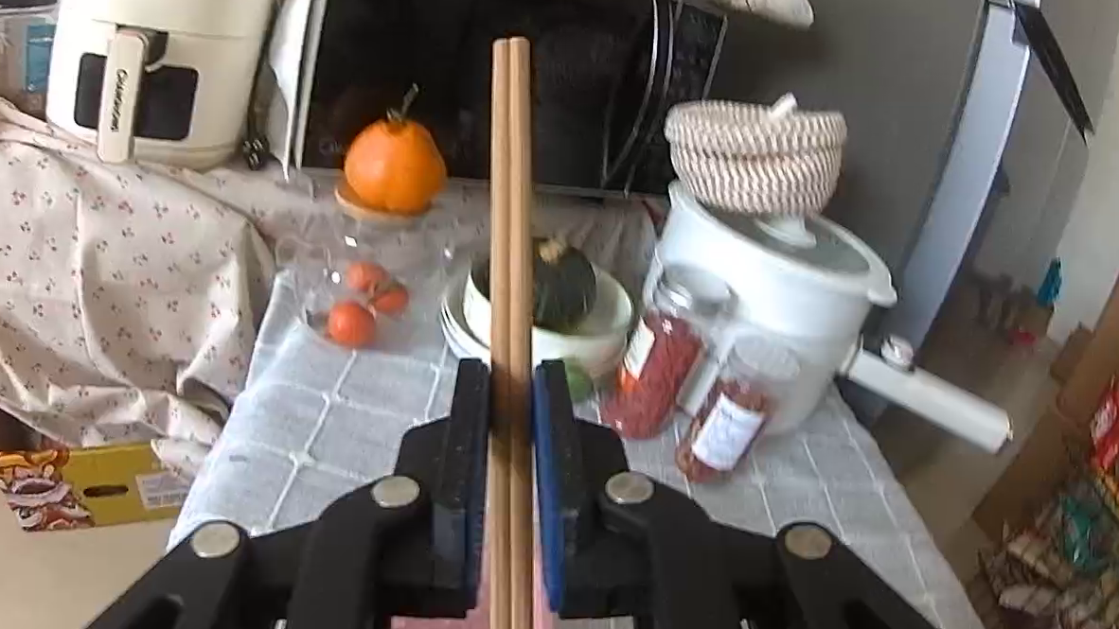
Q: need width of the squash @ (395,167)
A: 0.075 m.
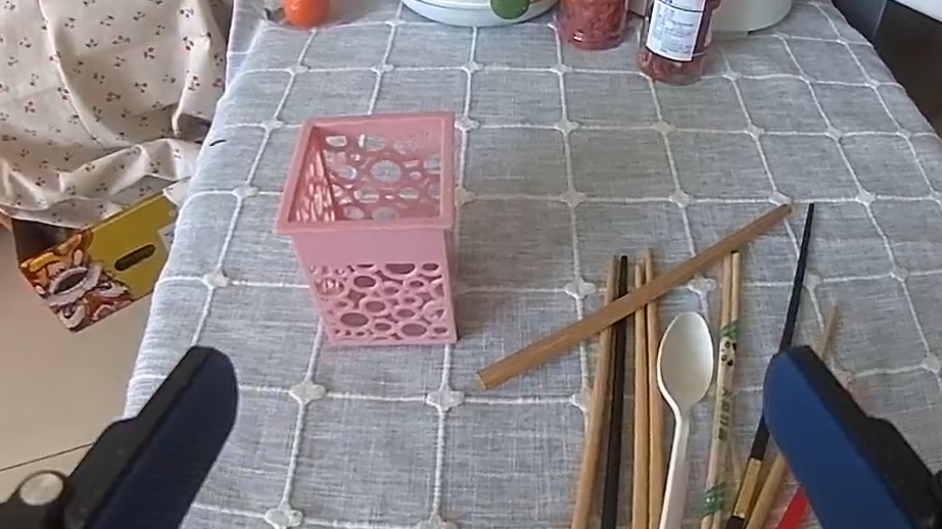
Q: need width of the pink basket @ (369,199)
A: 0.075 m.
